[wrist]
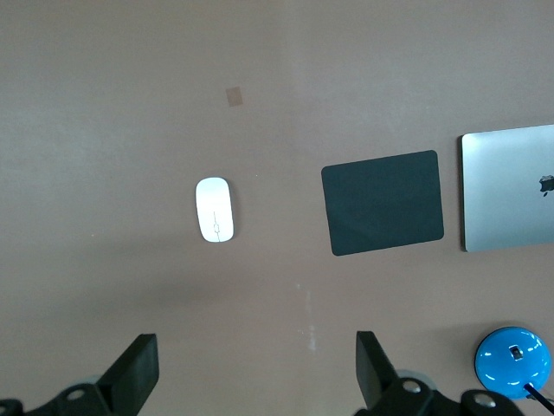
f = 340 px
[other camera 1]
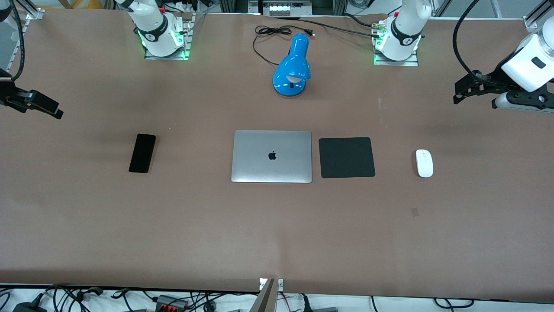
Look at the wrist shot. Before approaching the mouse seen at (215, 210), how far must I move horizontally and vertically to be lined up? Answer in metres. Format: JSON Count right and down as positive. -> {"right_m": -0.102, "down_m": -0.028}
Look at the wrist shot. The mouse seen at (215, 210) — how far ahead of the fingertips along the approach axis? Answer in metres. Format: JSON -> {"result_m": 0.419}
